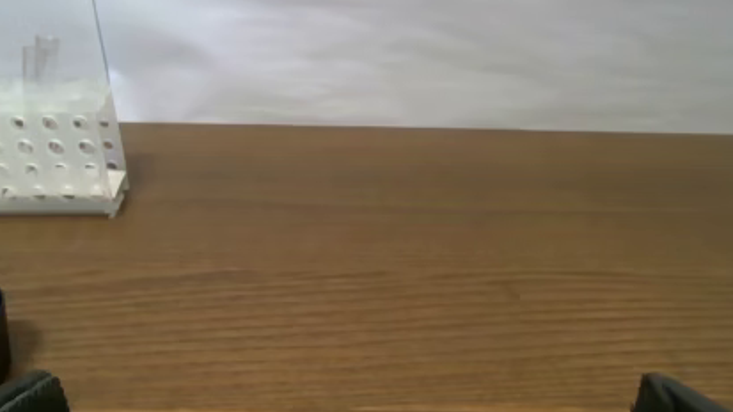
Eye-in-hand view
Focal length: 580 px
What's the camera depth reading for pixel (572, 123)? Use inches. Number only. 26
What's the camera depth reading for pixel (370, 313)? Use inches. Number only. 15
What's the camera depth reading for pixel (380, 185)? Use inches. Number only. 21
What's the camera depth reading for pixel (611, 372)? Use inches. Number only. 14
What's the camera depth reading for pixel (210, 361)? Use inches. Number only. 13
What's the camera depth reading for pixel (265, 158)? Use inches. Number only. 22
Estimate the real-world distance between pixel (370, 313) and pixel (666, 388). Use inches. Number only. 12
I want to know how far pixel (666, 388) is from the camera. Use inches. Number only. 4
